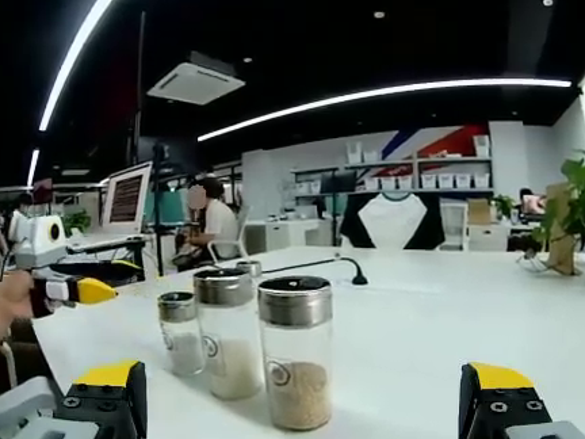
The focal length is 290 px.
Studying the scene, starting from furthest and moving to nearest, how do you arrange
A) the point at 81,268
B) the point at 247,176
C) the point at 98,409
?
the point at 247,176
the point at 81,268
the point at 98,409

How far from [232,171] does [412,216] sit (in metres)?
5.724

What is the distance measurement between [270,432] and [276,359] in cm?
7.2

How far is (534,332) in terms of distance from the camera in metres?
0.270

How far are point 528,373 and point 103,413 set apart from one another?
352 mm

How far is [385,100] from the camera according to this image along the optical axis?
4564mm

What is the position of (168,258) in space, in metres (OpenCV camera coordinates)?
(-1.069, 0.318, 2.287)

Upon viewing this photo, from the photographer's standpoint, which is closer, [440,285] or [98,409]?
[98,409]

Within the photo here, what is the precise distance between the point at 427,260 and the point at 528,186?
466.4cm

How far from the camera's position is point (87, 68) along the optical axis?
222.8cm

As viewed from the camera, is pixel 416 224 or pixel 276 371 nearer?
pixel 276 371

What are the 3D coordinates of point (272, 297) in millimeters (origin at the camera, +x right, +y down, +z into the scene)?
(-13, 50, 181)

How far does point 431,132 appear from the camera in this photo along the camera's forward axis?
15.451 feet

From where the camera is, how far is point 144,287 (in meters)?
0.648

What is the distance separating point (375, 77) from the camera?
3521 mm

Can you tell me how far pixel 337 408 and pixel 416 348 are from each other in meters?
0.150

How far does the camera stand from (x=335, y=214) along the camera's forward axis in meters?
4.190

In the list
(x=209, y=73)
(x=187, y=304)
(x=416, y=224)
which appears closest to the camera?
(x=187, y=304)

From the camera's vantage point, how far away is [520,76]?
8.411ft

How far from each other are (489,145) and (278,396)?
17.724 feet

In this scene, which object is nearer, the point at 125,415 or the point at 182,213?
the point at 125,415

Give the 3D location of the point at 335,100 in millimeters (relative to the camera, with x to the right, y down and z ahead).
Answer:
(605, -1737, 3895)

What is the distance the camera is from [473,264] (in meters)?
0.746
